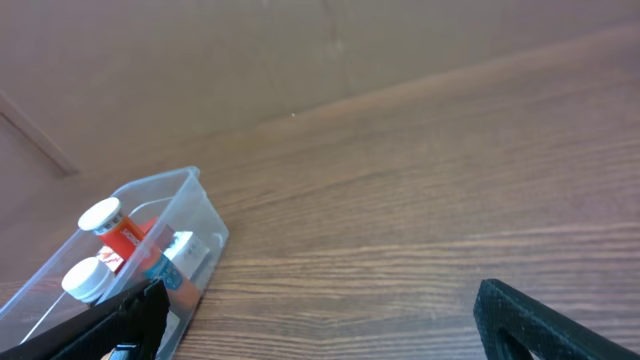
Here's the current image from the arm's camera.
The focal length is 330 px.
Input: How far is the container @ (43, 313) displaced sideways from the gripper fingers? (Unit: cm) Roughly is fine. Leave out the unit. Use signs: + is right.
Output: -26
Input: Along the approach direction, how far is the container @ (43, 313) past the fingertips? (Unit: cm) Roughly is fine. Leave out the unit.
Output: 15
